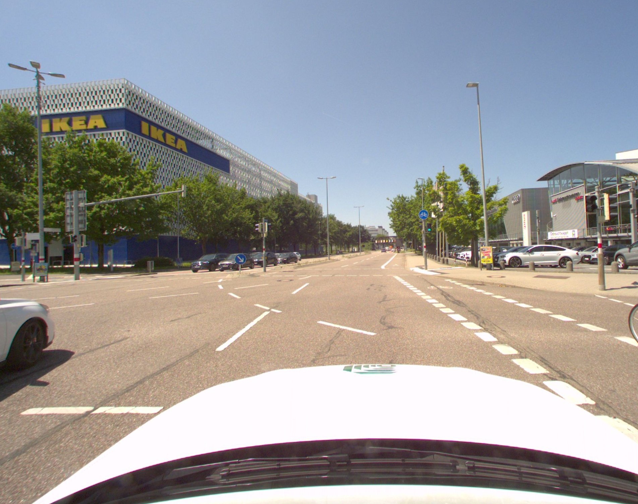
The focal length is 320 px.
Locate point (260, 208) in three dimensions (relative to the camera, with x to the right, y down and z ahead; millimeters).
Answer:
(-10260, -7931, 61314)

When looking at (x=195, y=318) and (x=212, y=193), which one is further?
(x=212, y=193)

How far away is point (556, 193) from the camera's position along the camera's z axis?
42.4m

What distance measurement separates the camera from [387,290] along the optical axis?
10.8 metres

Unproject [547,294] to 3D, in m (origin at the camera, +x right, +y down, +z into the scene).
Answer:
(6.92, 1.27, 8.97)

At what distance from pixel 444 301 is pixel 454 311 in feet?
4.69

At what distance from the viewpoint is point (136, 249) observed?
5743 cm

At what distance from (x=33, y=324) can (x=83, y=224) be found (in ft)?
81.2

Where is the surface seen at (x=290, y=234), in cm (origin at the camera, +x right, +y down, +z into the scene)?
(-615, -401, 7774)

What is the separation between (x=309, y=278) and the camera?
654 inches

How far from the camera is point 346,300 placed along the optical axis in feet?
30.6

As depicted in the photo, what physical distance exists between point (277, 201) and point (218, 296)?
6507 cm

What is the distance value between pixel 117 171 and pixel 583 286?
155 ft

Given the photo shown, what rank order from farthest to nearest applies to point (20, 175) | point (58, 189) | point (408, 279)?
point (20, 175) > point (58, 189) > point (408, 279)

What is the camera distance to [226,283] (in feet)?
50.0

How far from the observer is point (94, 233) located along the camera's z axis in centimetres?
3929

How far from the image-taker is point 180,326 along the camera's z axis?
7.01 meters

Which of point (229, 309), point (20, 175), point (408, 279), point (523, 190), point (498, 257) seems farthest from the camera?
point (523, 190)

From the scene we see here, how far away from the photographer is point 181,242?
68.0m

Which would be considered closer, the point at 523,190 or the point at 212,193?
the point at 212,193

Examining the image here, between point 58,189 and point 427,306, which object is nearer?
point 427,306

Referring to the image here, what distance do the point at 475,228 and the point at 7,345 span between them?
1980 centimetres

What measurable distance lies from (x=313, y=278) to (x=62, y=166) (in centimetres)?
3507
